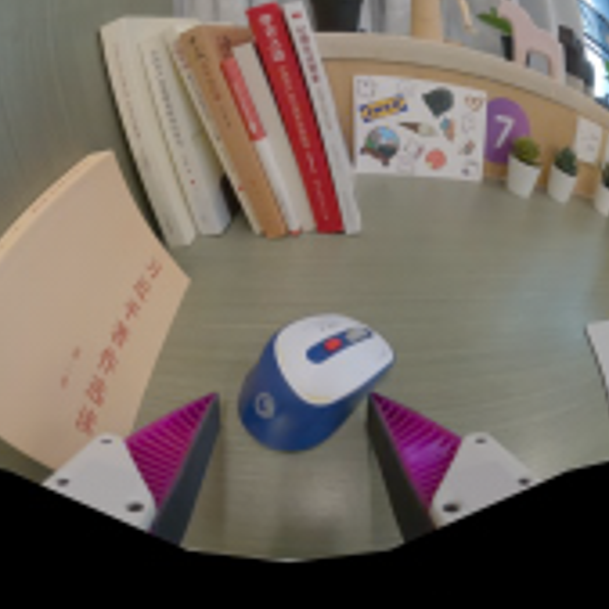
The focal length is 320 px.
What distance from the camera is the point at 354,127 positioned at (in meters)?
0.389

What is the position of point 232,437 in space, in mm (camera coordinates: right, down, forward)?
(-47, 90, 193)

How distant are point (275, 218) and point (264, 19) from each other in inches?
7.77

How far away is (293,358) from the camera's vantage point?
0.185m

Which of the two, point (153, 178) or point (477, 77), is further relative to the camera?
point (477, 77)

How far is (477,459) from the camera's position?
0.276 ft

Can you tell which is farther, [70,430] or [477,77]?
[477,77]

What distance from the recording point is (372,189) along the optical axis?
400 millimetres

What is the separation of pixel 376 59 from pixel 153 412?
47.4 centimetres

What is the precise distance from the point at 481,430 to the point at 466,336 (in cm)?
8.2

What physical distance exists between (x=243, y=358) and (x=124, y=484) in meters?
0.166

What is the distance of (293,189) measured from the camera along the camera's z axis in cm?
29.7

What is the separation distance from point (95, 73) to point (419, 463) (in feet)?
1.123

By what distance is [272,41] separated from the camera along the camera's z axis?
0.617ft

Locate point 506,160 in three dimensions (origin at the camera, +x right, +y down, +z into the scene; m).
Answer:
(0.340, -0.227, 0.400)

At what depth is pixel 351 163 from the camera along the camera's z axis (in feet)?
1.401

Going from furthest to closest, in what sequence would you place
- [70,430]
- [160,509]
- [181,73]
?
[181,73] → [70,430] → [160,509]

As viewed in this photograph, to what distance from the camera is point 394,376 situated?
0.716 feet

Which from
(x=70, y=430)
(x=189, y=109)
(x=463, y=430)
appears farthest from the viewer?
(x=189, y=109)

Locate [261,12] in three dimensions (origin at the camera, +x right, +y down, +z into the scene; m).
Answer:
(-0.031, -0.232, 0.167)

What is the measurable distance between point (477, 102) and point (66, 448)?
1.949ft

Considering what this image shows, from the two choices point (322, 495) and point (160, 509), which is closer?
point (160, 509)

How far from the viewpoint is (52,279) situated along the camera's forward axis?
0.144 metres
